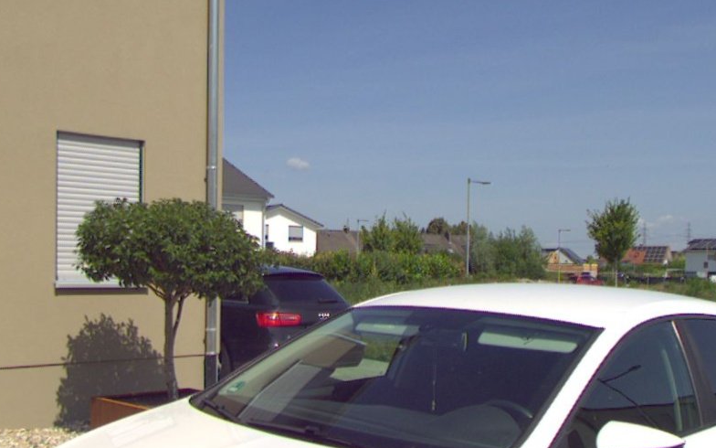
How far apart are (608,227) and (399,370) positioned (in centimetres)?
4711

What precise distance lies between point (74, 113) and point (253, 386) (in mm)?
5204

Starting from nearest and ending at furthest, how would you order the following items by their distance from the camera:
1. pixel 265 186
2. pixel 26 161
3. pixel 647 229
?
pixel 26 161 → pixel 647 229 → pixel 265 186

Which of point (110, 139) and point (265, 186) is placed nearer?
point (110, 139)

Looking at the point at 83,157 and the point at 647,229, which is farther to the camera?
the point at 647,229

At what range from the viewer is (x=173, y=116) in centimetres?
886

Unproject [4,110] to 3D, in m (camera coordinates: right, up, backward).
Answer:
(-3.02, 0.94, -7.57)

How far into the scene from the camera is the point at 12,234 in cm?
761

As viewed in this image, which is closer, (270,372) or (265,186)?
(270,372)

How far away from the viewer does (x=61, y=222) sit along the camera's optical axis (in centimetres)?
803

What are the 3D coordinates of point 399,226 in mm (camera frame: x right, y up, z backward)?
(3396, -231, -79523)

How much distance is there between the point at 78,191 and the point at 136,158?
2.32ft

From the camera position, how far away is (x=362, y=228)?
216ft

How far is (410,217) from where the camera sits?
7997 cm

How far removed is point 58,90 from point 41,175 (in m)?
0.76

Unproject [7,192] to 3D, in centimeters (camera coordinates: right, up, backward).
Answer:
(-301, 26, -759)

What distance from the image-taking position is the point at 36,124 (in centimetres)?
781

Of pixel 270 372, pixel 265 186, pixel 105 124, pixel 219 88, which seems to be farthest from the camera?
pixel 265 186

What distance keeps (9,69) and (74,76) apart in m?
0.63

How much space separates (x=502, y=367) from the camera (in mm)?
3847

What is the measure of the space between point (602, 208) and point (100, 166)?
44438 mm

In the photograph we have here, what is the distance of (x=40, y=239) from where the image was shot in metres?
7.80

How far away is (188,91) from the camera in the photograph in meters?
9.01
